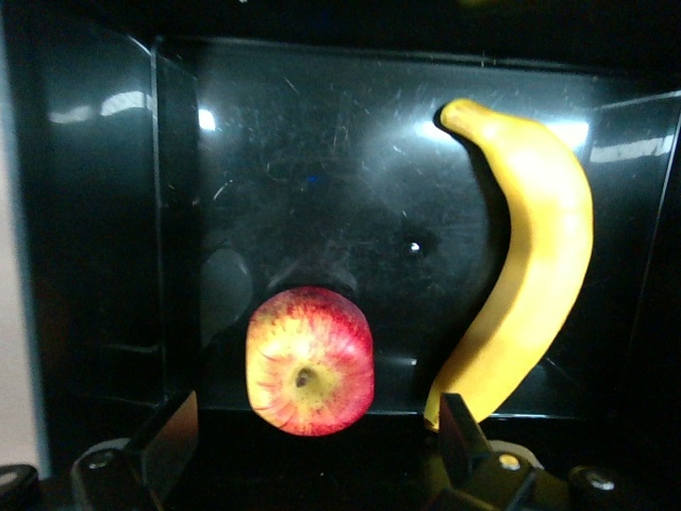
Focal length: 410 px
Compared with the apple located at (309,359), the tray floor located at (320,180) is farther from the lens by 4.5 centimeters.
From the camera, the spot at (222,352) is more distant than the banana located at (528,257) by 3.7 centimeters.
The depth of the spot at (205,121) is 22.4 centimeters.
